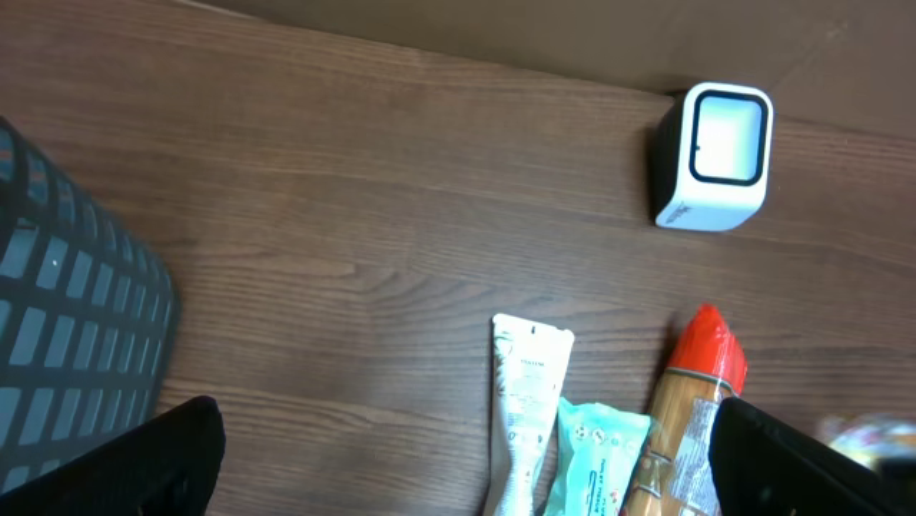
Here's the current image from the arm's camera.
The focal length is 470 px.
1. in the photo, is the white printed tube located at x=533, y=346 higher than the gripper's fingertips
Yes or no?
yes
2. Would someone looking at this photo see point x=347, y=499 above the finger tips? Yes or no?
no
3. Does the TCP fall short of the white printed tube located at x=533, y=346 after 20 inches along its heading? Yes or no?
no
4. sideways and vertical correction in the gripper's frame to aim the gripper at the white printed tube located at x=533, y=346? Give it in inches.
right: 2.6 inches, down: 7.0 inches
